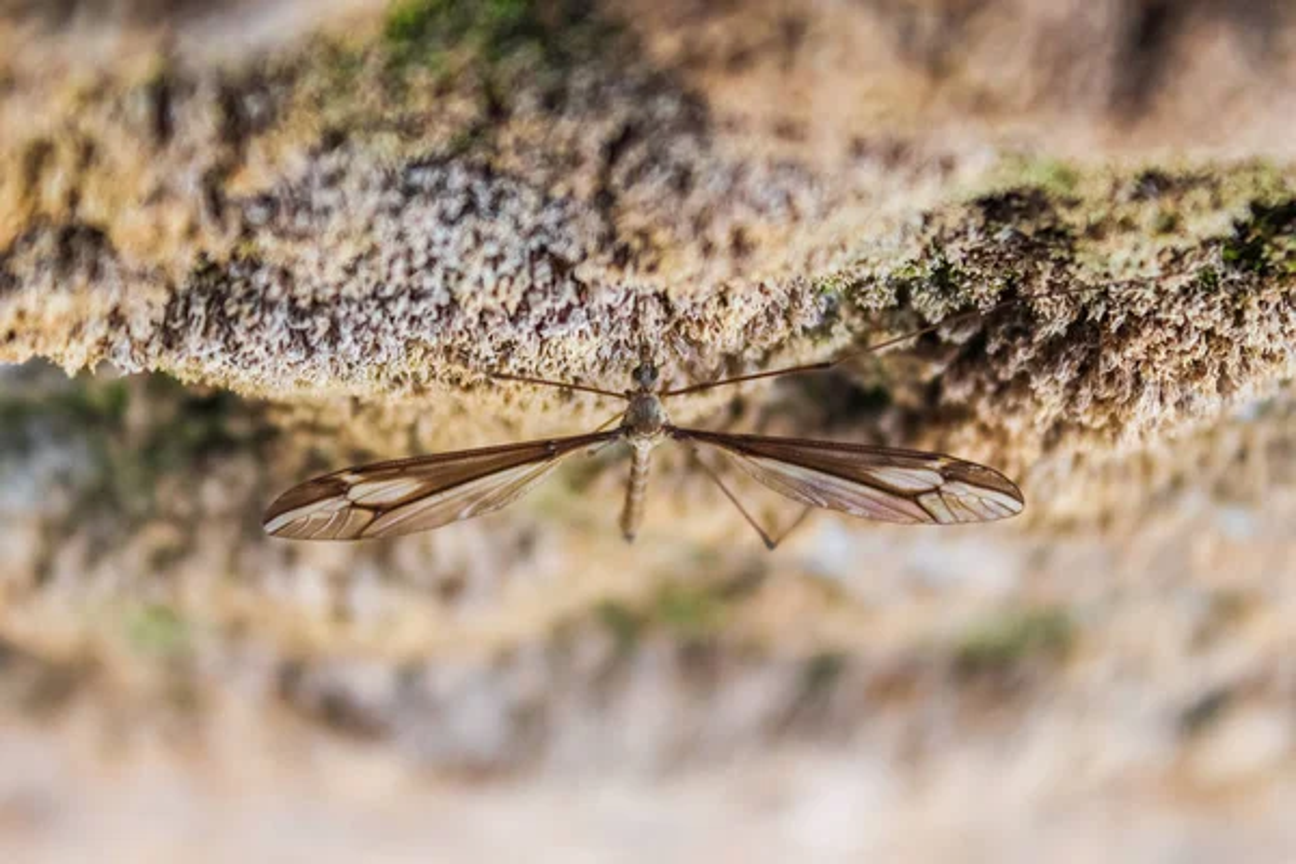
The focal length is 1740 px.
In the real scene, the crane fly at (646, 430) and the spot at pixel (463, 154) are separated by 3 cm, point to point.
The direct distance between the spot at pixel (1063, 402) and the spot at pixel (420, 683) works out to 8 cm.
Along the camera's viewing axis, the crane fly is 11 cm out.
